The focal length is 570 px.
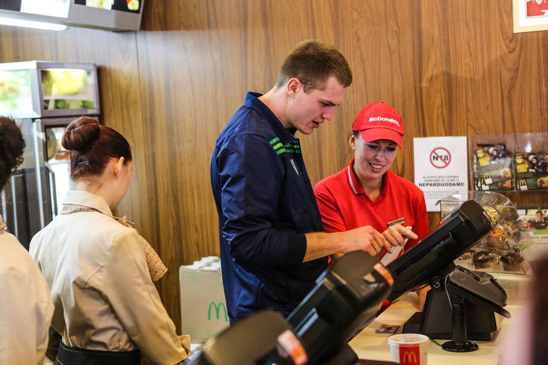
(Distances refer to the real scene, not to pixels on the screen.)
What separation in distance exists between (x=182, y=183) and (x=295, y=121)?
2127mm

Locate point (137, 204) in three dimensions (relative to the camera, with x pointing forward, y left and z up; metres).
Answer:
(4.15, 0.99, -0.16)

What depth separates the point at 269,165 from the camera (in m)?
1.83

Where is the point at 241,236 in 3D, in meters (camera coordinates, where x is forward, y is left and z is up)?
(1.77, 0.10, -0.17)

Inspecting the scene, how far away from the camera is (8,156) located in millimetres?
1553

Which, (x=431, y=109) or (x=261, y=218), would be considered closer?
(x=261, y=218)

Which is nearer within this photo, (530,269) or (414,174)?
(530,269)

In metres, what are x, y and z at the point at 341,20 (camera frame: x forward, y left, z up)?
(3.45, -0.41, 0.98)

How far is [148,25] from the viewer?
3.97 meters

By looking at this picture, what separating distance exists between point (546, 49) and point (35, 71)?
3015mm

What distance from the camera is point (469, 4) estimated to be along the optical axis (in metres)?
3.14

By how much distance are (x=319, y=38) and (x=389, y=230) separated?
76.0 inches

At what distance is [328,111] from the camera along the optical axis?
203cm

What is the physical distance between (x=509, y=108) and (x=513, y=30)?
1.38ft

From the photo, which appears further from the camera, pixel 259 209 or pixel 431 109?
pixel 431 109

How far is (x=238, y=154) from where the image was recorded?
5.94ft

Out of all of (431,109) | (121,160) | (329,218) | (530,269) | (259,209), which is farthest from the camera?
(431,109)

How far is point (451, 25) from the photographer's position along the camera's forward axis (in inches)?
126

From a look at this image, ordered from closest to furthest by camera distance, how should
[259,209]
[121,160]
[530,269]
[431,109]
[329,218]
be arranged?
1. [530,269]
2. [259,209]
3. [121,160]
4. [329,218]
5. [431,109]

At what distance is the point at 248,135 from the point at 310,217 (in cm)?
37

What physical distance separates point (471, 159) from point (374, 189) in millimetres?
927

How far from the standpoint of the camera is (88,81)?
404 cm

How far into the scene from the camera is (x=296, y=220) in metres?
1.93
